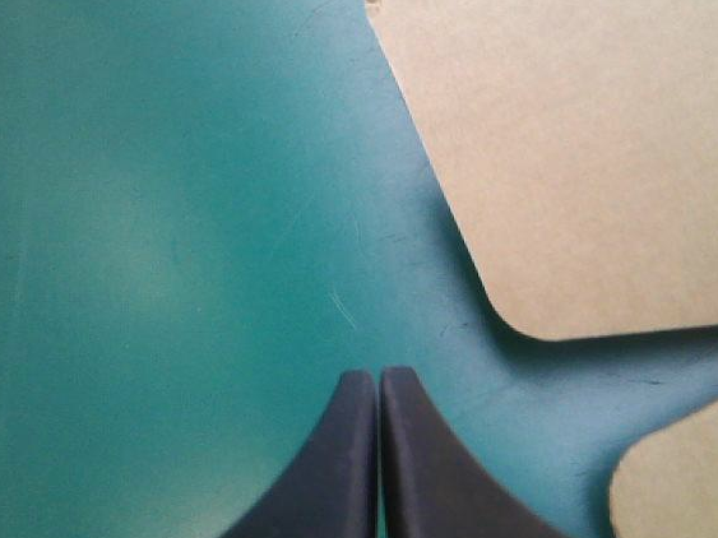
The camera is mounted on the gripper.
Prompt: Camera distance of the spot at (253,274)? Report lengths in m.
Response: Estimated at 0.249 m.

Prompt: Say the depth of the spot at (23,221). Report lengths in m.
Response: That's 0.275 m.

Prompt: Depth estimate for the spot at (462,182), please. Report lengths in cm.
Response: About 20.1 cm from the camera.

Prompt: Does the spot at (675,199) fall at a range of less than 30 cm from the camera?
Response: Yep

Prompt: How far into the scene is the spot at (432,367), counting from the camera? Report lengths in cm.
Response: It's about 22.6 cm away.

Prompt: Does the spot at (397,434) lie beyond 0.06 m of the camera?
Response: Yep

